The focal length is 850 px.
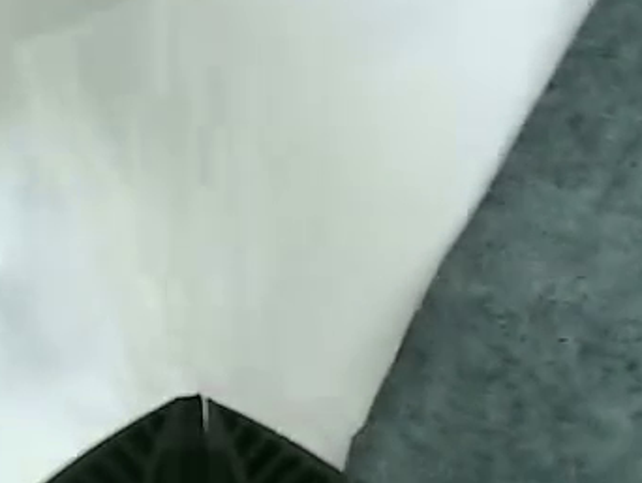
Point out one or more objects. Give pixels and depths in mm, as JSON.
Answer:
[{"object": "white shirt", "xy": [222, 145], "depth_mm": 197}]

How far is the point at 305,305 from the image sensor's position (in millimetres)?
202

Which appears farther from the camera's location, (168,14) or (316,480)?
(168,14)

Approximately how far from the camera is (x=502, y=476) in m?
0.214

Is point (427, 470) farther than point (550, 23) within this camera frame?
Yes

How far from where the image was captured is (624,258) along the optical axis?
20.2 cm

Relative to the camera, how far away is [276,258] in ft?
0.658

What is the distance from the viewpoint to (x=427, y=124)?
19.4 centimetres

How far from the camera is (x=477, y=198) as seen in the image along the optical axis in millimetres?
199

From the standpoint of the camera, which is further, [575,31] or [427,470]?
[427,470]

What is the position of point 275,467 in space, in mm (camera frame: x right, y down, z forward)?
(-6, 31, 115)

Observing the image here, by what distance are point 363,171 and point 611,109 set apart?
0.056 metres

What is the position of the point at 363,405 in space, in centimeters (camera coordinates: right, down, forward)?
(1.1, 4.1, 21.2)

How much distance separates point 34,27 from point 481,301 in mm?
124

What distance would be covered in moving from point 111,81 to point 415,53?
7.0 centimetres

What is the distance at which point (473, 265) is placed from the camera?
0.204 metres

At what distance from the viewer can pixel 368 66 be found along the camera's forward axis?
0.192m

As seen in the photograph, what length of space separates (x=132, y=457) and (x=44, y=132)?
111 millimetres
